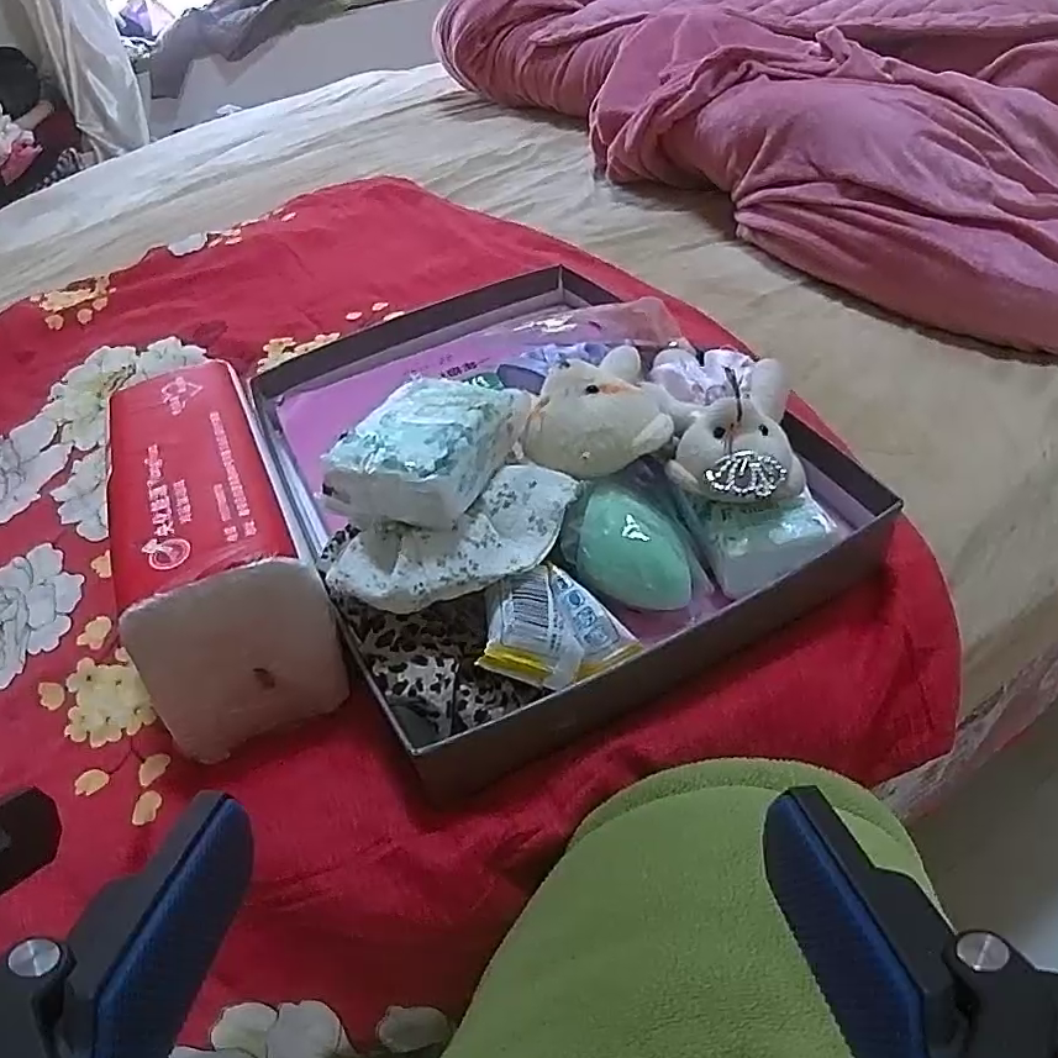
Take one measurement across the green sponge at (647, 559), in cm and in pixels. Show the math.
Actual span ≈ 5.8 cm
Endpoints: (574, 506), (694, 593)
Span in the image = √((694 - 574)² + (593 - 506)²) = 148 px
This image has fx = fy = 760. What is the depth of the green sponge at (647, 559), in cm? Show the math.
Distance = focal length · actual span / span in the image = 760 · 5.8 / 148 = 29.8 cm
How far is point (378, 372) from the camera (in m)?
0.459
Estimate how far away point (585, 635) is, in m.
0.273
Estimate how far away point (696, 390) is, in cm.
31.9
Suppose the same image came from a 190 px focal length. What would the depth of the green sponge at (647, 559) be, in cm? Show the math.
Distance = focal length · actual span / span in the image = 190 · 5.8 / 148 = 7.4 cm
